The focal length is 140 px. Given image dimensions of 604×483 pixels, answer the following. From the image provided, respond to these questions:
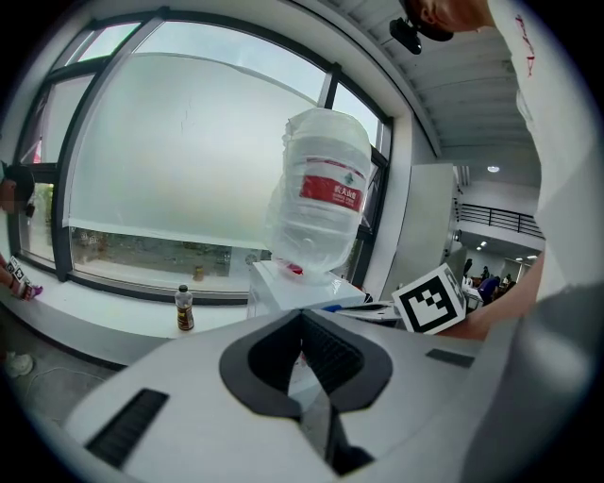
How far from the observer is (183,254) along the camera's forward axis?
77.9 centimetres

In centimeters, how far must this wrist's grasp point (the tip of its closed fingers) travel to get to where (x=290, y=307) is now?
18.8

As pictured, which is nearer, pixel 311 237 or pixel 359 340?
pixel 359 340

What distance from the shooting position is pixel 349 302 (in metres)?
0.371

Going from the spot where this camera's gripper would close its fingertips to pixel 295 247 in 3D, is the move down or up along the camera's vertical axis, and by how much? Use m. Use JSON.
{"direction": "up", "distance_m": 0.039}

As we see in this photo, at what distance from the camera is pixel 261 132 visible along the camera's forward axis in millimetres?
780

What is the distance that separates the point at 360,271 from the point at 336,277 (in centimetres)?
117.3

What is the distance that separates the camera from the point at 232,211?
0.814 m

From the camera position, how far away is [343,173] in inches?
12.22

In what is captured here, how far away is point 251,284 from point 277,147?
868 millimetres

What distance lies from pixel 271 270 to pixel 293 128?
41.7cm

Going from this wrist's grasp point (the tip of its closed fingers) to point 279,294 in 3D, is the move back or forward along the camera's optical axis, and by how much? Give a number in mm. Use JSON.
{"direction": "forward", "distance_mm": 205}

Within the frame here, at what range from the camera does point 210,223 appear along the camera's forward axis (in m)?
0.770

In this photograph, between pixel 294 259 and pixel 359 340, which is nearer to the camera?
pixel 359 340

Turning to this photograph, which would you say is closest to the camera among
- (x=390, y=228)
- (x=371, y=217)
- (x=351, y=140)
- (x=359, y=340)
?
(x=359, y=340)

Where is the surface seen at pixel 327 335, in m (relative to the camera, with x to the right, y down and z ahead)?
(0.014, 0.055, 0.075)

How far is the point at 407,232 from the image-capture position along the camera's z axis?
116.1 cm

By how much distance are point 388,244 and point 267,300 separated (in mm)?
1374

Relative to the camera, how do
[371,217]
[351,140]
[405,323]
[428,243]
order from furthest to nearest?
[371,217] > [428,243] > [351,140] > [405,323]

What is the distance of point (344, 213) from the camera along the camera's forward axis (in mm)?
337

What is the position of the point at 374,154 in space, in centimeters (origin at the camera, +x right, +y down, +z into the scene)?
(73.2, -89.4, 123.7)

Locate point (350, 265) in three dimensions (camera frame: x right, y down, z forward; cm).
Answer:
(56.9, 28.5, 162.6)

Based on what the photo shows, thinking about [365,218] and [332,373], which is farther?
[365,218]

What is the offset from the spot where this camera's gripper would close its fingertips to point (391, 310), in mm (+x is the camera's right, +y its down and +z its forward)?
(114, 42, 57)

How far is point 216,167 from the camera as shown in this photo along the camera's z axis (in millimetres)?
712

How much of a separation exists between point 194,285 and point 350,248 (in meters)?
1.034

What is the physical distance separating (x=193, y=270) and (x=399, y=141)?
231.8 cm
